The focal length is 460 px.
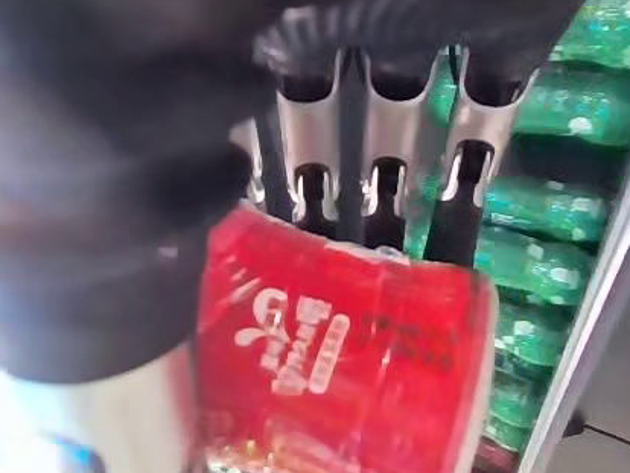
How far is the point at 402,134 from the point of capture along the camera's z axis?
12.6cm

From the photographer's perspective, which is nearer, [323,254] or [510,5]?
[510,5]

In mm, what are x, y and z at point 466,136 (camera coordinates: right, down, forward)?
(39, -26, 120)

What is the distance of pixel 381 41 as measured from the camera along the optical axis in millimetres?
75

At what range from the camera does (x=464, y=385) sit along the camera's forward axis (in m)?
0.083

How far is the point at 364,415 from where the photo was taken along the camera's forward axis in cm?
8.3

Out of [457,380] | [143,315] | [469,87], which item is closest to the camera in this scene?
[143,315]

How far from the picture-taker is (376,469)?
0.082 metres

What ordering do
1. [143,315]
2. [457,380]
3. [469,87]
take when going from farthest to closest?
1. [469,87]
2. [457,380]
3. [143,315]

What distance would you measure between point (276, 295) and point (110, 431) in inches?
1.45

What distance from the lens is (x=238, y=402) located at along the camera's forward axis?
0.281 ft

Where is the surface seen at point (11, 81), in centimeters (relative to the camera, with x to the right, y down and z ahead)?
(-2.9, -1.5, 4.4)

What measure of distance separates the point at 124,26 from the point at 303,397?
0.217 ft

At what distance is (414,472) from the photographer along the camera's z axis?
0.081m

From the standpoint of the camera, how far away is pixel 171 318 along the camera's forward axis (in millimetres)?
67

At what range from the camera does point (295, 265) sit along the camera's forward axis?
0.094 m

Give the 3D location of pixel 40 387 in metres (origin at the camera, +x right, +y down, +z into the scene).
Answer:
(-0.039, 0.022, 0.065)

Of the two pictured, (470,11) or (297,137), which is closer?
(470,11)

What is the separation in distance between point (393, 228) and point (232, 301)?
2.65 inches

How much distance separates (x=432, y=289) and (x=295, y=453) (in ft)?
0.137

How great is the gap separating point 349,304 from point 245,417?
2.9 centimetres
